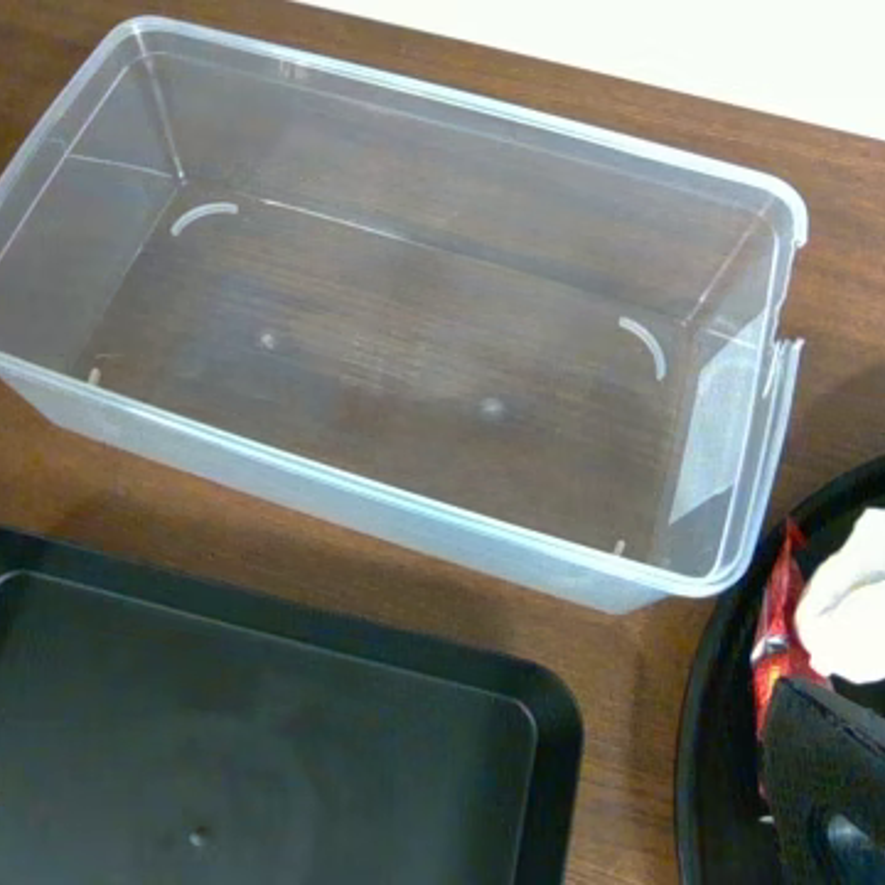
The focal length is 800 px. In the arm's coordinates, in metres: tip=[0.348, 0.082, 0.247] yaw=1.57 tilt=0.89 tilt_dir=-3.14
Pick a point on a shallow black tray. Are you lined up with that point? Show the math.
Shallow black tray: at (229, 736)
Where the gripper would land if it went straight down: (378, 788)
Offset right in the image ≈ -0.062 m
Offset up in the image ≈ 0.020 m
Image right, in the arm's axes = (cos(yaw), sin(yaw)) = (cos(1.57), sin(1.57)) = (0.001, 1.000)
Image up, in the arm's axes = (-sin(yaw), cos(yaw)) = (-1.000, 0.001)
Move = offset right · image right + offset up · image up = -0.062 · (0.001, 1.000) + 0.020 · (-1.000, 0.001) = (-0.020, -0.062) m
Goal = tip + move = (0.348, 0.082) + (-0.020, -0.062) = (0.328, 0.020) m
Length of the move = √((-0.020)² + (-0.062)²) = 0.065 m
Lined up (within 0.02 m)? 0.065 ≥ 0.02, so no
